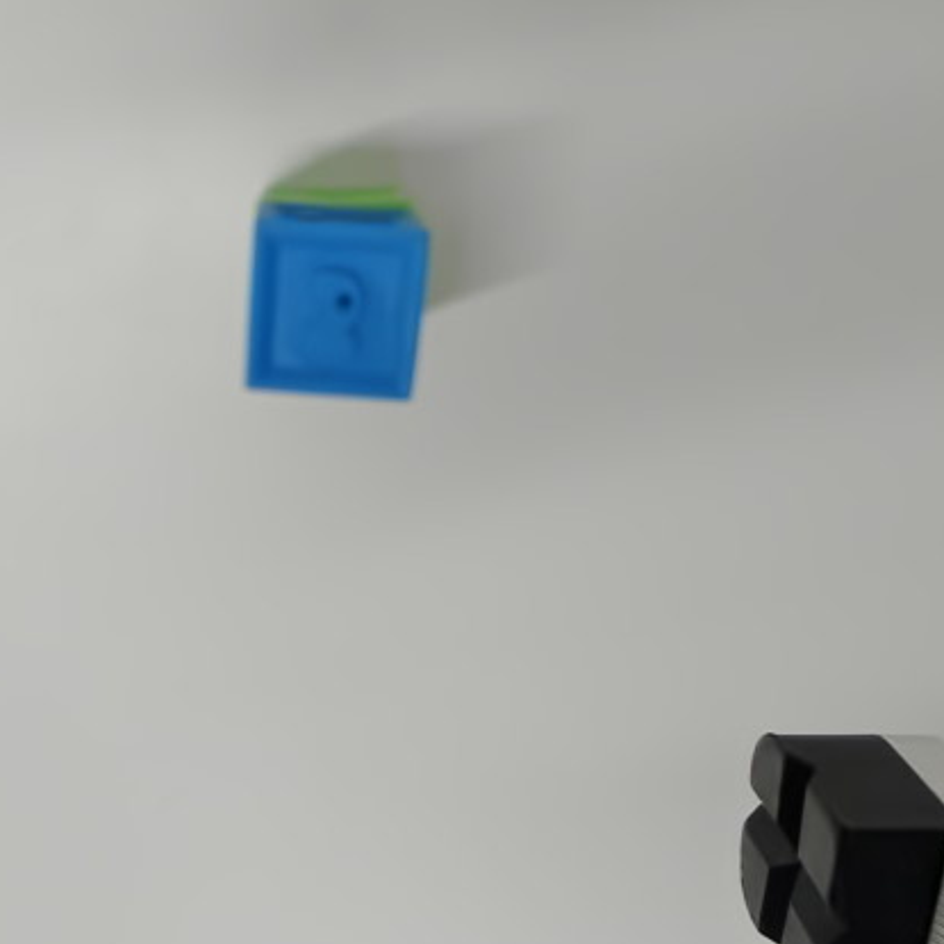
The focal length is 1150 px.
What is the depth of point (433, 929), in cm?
54.7
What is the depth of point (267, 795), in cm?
52.8
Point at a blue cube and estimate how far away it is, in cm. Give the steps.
Location: (340, 274)
Edge pixels: (253, 294), (421, 306)
Span in the image = sqrt((421 - 253)**2 + (306 - 294)**2) = 168 px
Actual span ~ 5.2 cm
Depth = focal length * actual span / span in the image = 1150 * 5.2 / 168 = 35.6 cm
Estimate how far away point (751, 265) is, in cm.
45.5
